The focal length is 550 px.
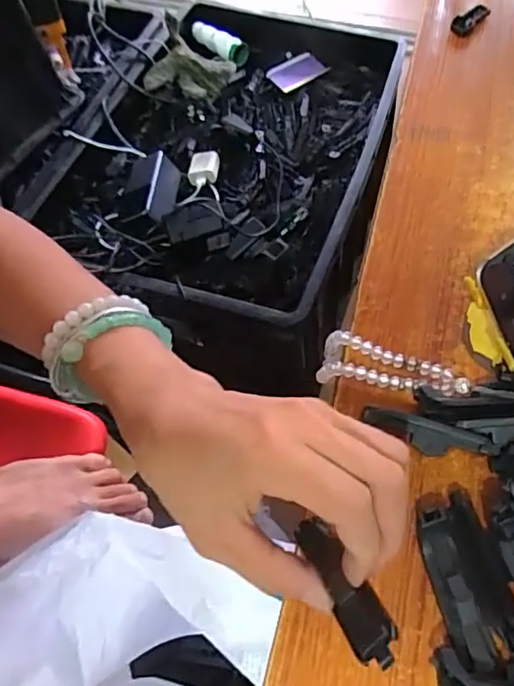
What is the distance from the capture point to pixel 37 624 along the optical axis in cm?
40.0

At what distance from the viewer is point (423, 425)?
28.1 cm

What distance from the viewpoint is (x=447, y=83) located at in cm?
42.3

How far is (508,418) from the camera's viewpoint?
0.273 m

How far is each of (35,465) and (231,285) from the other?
0.337 meters

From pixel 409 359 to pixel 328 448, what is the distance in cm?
11.5

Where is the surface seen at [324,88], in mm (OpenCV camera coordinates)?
(128, -451, 930)

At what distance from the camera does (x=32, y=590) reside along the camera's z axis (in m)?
0.403

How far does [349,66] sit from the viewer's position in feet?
3.044

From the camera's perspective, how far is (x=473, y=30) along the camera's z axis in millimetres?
447

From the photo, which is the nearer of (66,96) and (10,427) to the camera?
(10,427)

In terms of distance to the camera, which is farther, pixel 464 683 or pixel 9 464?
pixel 9 464

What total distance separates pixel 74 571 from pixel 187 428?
0.794 feet

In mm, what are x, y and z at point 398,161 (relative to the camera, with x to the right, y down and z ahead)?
(108, -136, 386)

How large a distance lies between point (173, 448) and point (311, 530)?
0.075 m

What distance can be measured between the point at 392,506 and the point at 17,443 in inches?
16.10

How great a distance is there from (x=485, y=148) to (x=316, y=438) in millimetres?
297

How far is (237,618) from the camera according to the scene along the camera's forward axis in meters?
0.356

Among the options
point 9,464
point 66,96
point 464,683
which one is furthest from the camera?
point 66,96

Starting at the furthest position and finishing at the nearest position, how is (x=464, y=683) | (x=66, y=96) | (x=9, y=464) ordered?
(x=66, y=96) → (x=9, y=464) → (x=464, y=683)

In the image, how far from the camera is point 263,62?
3.257 ft

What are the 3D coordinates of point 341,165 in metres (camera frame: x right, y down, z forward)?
(0.140, -0.280, 0.825)
